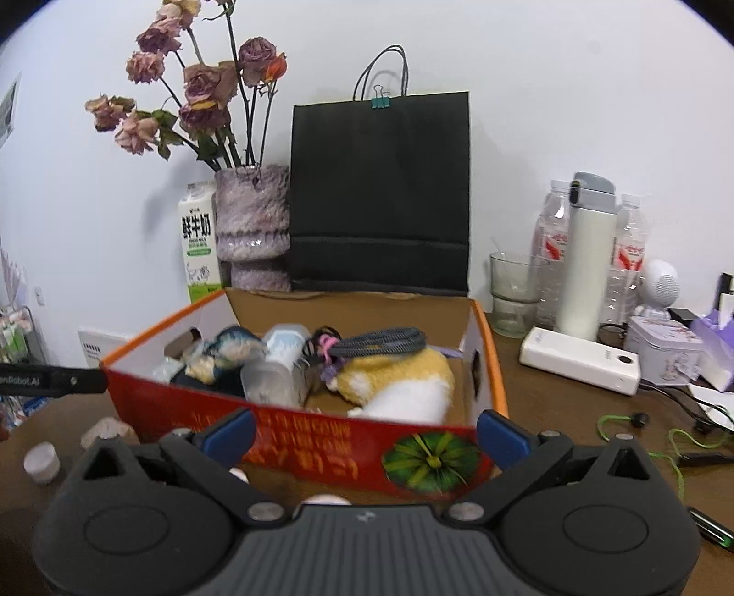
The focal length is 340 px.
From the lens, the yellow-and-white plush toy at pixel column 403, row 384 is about 25 cm away.
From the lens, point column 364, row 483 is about 21 cm away.
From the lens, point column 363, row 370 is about 28 cm away.
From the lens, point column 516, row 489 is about 6 cm away.
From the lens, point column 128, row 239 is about 70 cm away.
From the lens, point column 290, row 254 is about 53 cm away.
